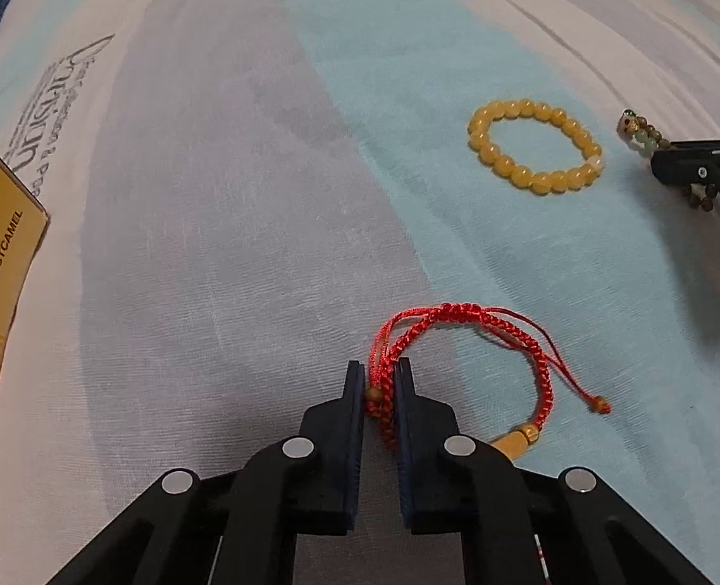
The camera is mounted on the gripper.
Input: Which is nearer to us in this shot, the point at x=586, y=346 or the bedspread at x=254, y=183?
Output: the point at x=586, y=346
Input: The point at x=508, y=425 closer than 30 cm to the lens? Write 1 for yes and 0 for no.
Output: 1
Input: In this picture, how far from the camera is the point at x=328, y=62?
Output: 20.9 cm
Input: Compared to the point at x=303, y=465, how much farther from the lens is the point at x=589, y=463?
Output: 4.4 cm
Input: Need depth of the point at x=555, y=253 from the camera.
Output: 14.9 cm
